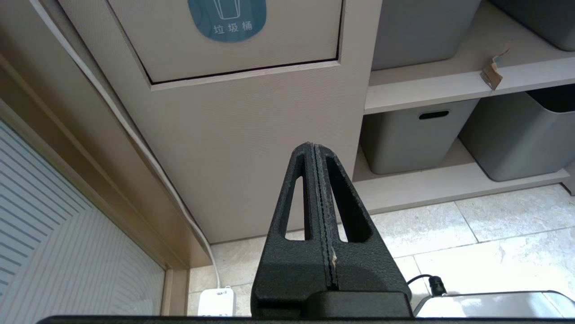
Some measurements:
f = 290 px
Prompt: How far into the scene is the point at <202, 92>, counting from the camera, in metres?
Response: The point at <202, 92> sits about 0.464 metres away.

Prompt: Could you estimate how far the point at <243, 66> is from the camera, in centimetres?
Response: The depth is 45.8 centimetres.

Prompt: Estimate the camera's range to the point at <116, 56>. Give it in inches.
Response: Around 15.7 inches.

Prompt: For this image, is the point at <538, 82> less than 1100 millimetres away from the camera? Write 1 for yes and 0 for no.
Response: 1

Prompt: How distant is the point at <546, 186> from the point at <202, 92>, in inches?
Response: It comes to 43.7 inches.

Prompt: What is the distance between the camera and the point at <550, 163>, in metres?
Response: The camera is 0.855 metres from the point at <550, 163>.

